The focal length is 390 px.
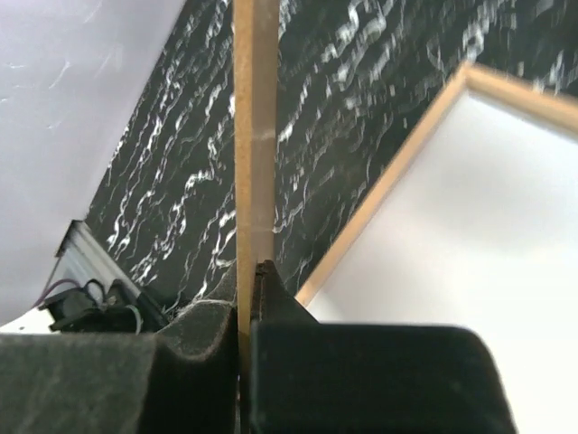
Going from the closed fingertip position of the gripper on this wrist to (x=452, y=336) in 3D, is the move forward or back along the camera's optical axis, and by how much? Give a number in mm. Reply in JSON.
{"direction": "back", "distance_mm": 114}

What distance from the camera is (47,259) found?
814 mm

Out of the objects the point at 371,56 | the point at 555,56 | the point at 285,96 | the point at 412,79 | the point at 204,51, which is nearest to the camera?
the point at 555,56

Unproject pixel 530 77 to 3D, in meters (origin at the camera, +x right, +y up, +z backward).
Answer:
(0.250, 0.145, -0.414)

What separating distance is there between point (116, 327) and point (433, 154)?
0.52 meters

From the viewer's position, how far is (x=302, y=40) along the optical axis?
58.4cm

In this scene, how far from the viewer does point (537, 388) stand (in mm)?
359

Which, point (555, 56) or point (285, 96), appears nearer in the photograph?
point (555, 56)

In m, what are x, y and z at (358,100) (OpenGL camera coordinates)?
(0.090, 0.151, -0.515)

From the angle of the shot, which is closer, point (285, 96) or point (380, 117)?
point (380, 117)

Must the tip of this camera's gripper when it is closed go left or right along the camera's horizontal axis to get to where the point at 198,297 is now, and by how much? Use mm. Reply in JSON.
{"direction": "left", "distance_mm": 126}

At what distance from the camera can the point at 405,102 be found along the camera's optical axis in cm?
48.1

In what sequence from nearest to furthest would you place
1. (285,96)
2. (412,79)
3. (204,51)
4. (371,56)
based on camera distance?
(412,79) → (371,56) → (285,96) → (204,51)

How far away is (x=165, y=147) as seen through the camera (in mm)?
705

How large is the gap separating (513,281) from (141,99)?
710 millimetres

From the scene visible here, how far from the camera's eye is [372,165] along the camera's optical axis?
0.49m

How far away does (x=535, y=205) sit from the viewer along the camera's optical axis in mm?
389

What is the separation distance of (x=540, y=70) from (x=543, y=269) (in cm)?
20.4

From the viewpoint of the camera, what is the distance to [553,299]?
0.37m

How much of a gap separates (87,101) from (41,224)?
26.7 cm

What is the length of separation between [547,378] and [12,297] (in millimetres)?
931

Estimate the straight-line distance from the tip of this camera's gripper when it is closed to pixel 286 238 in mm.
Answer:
383

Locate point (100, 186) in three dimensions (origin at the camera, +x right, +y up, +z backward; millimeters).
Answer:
(-391, 63, -796)

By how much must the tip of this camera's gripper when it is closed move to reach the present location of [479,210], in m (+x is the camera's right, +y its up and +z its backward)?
(0.211, 0.026, -0.265)

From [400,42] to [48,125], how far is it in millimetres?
617

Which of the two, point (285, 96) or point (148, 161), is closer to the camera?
point (285, 96)

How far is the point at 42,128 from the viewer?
69.3 cm
